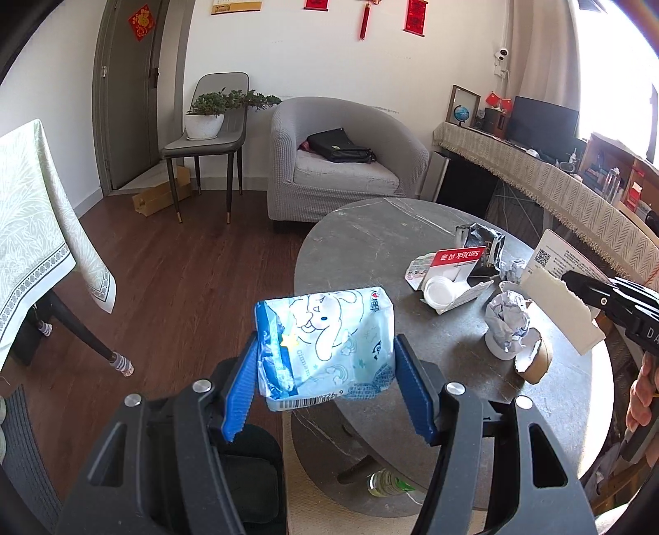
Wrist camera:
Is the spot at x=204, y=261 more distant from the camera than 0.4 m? Yes.
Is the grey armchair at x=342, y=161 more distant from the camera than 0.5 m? Yes.
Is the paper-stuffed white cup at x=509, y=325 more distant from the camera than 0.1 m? Yes.
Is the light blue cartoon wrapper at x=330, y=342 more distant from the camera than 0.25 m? No.
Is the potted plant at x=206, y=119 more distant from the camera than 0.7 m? Yes.
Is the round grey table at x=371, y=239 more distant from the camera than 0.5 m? No.
